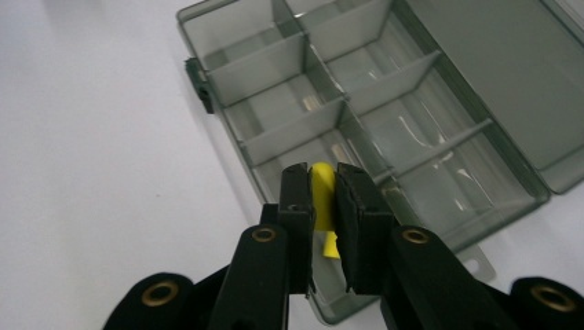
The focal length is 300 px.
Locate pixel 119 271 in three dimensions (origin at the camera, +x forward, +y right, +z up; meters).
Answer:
(0.183, -0.106, -0.066)

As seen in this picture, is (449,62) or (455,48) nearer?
(449,62)

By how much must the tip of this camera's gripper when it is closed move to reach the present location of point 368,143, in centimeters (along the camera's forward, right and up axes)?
(5.0, 3.3, 1.8)

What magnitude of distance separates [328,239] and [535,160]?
5.71 inches

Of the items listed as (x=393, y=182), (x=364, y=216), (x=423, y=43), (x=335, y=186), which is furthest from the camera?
(x=423, y=43)

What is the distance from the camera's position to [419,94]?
0.208 meters

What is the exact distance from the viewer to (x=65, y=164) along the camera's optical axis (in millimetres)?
203

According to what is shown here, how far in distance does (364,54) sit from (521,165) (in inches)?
4.84

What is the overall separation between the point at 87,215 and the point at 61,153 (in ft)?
0.166

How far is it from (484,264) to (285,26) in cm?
19.7

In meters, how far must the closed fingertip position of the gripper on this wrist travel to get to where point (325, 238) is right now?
0.079

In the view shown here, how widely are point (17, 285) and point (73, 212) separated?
51 mm

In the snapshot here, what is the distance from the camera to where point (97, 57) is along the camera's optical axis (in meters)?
0.227

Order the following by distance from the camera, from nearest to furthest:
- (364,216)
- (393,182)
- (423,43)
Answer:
1. (364,216)
2. (393,182)
3. (423,43)

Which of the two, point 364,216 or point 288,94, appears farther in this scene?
point 288,94

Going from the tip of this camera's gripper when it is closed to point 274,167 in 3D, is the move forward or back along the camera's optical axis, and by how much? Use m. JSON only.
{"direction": "forward", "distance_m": 0.084}

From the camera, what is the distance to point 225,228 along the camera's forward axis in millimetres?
188

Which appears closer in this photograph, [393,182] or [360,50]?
[393,182]

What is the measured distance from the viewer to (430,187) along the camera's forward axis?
0.191 m

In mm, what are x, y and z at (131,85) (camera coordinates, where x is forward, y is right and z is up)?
(219, -117, 58)

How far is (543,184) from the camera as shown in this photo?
150 millimetres

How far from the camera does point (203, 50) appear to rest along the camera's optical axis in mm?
215

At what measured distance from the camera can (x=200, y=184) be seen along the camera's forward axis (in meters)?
0.196

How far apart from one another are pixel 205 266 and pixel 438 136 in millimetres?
172

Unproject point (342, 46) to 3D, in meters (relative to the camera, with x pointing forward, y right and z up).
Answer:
(0.208, 0.035, 0.083)

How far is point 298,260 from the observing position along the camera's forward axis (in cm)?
7.0

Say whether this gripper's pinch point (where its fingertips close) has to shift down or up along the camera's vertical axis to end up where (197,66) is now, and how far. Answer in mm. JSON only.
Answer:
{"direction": "up", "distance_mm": 64}
